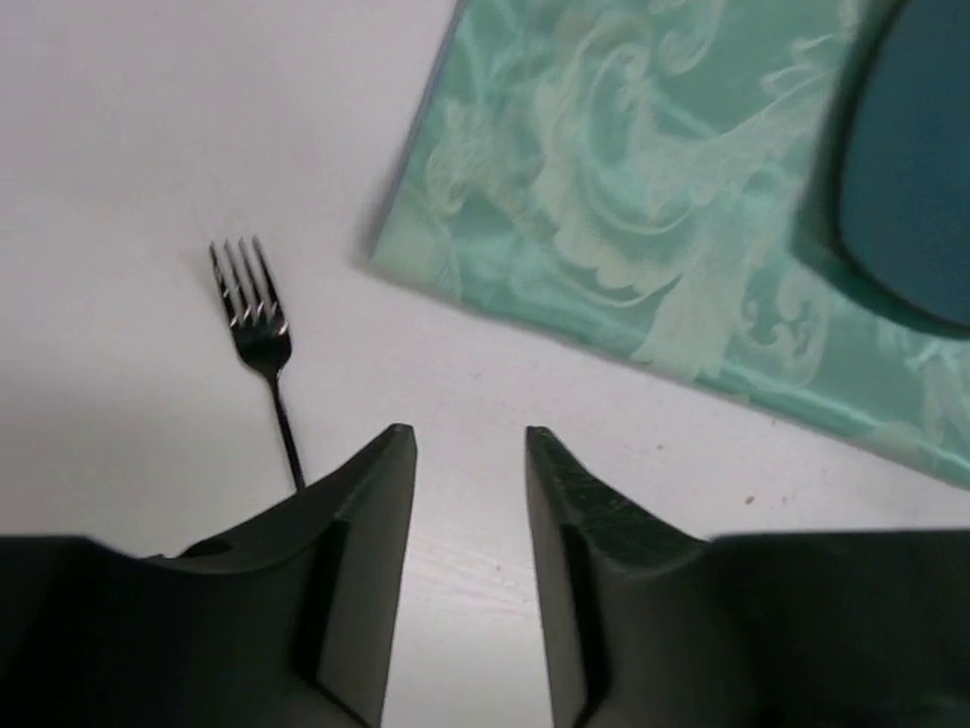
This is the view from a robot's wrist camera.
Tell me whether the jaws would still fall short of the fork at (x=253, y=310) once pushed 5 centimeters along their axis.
yes

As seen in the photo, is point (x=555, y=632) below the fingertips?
yes

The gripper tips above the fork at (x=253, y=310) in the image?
no

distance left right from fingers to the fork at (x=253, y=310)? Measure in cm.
9.5 centimeters left

